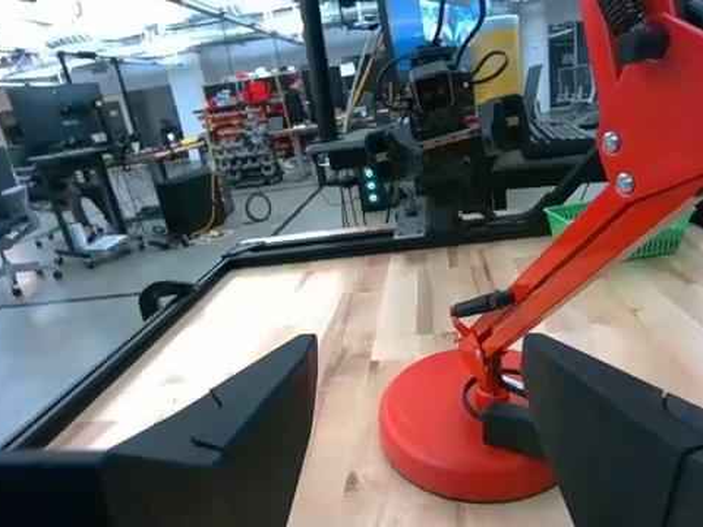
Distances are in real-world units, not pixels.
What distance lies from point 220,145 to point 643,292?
4886mm

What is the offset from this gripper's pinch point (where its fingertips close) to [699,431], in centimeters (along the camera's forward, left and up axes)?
(-4.9, -3.0, -0.2)

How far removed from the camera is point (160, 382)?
1.590ft

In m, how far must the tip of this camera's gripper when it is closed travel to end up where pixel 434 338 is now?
0.374

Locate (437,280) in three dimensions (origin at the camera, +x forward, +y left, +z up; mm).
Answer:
(609, -111, -22)

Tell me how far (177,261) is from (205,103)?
1.888m

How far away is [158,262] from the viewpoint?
150.52 inches

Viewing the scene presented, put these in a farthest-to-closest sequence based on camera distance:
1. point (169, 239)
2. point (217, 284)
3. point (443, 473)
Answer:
point (169, 239) → point (217, 284) → point (443, 473)

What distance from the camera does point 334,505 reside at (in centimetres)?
29.7

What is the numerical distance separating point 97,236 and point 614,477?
457.1 cm

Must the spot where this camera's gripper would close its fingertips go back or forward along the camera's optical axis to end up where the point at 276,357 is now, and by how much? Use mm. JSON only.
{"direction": "back", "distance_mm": 18}

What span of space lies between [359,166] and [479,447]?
2.936 feet

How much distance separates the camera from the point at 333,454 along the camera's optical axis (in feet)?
1.121

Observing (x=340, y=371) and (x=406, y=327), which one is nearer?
(x=340, y=371)

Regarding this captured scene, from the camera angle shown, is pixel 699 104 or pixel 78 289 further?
pixel 78 289

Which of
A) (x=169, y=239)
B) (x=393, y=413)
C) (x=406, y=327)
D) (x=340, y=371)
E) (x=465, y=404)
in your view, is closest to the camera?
(x=465, y=404)

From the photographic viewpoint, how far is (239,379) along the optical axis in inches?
3.18

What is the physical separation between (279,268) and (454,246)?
0.276 meters

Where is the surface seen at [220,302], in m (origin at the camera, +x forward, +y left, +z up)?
(0.662, 0.178, -0.053)

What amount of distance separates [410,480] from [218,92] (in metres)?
5.045

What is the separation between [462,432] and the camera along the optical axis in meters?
0.301

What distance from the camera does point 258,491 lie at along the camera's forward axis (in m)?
0.069

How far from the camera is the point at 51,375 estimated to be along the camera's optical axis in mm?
2347

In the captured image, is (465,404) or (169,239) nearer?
(465,404)

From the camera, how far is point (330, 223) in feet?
11.933

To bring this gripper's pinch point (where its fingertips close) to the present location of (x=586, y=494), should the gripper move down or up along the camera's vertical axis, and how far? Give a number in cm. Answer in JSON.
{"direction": "down", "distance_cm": 1.9}

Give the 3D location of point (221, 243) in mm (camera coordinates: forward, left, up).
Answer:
(4019, 1070, 163)
